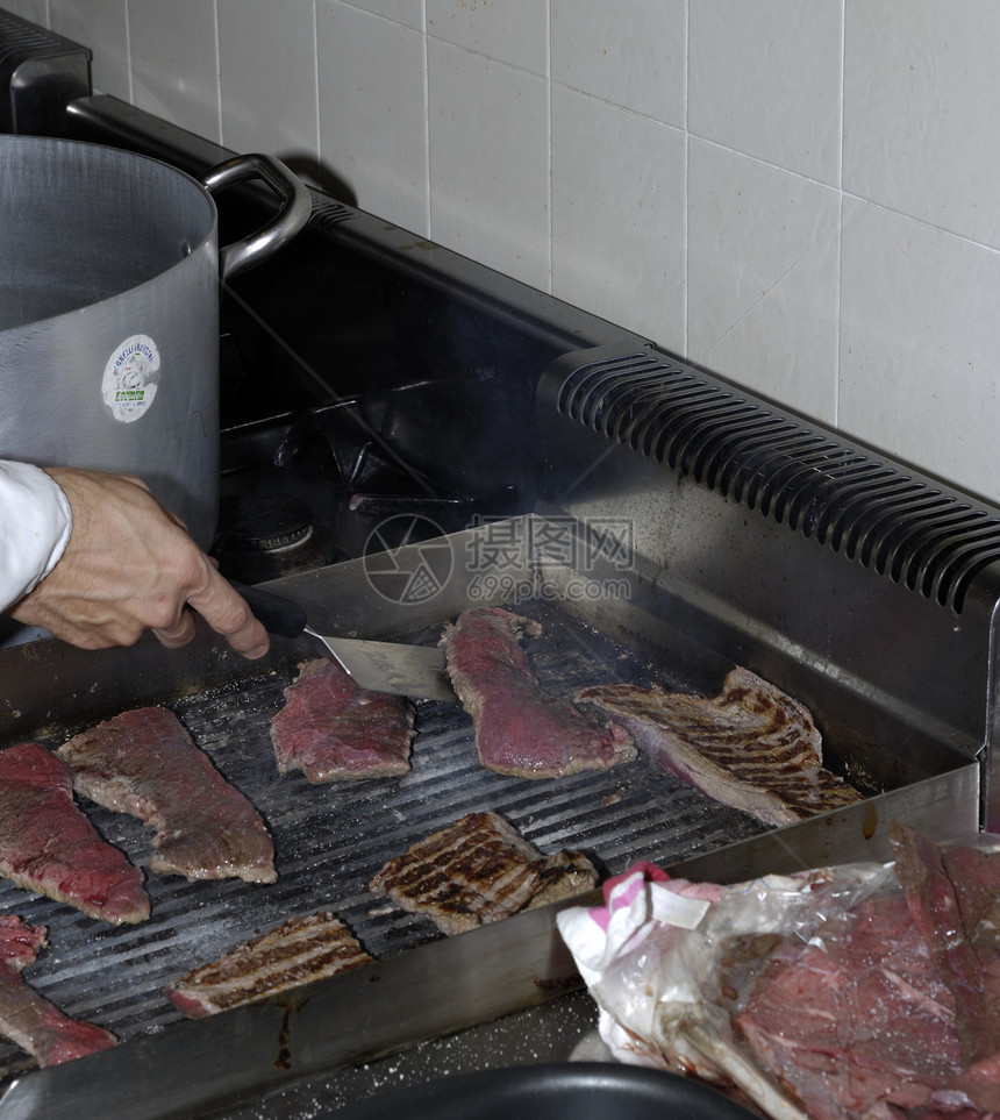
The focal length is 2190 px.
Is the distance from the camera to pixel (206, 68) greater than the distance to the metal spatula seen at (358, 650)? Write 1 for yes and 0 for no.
1
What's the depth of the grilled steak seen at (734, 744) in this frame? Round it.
1.5 m
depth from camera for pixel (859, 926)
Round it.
1.2 m
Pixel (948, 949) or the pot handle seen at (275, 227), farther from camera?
the pot handle seen at (275, 227)
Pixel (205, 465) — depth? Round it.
1.6 m
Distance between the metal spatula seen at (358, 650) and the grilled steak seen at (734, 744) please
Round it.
0.3 m
